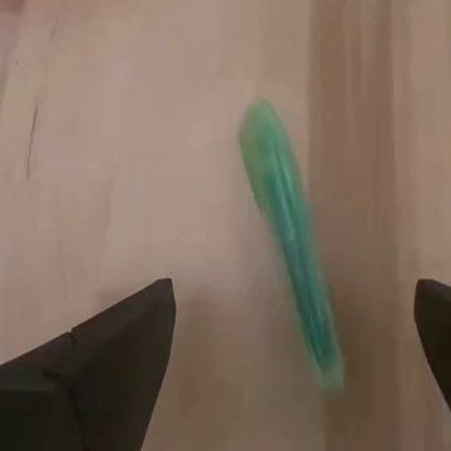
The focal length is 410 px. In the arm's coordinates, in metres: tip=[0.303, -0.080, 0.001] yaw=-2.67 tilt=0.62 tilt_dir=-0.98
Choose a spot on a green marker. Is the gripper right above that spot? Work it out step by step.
Green marker: pixel (291, 238)
Where the gripper would land: (298, 301)
Offset right in the picture ~ -0.002 m
Offset up in the picture ~ 0.019 m
Picture right, in the arm's axes = (cos(yaw), sin(yaw)) = (cos(-2.67), sin(-2.67)) = (-0.891, -0.454)
Picture up, in the arm's axes = (-sin(yaw), cos(yaw)) = (0.454, -0.891)
Move = offset right * picture right + offset up * picture up = -0.002 * (-0.891, -0.454) + 0.019 * (0.454, -0.891) = (0.010, -0.016) m
New position = tip + move = (0.303, -0.080) + (0.010, -0.016) = (0.313, -0.096) m
Distance to move = sqrt(0.010**2 + (-0.016)**2) = 0.019 m
Lined up (within 0.02 m)? 0.019 < 0.02, so yes
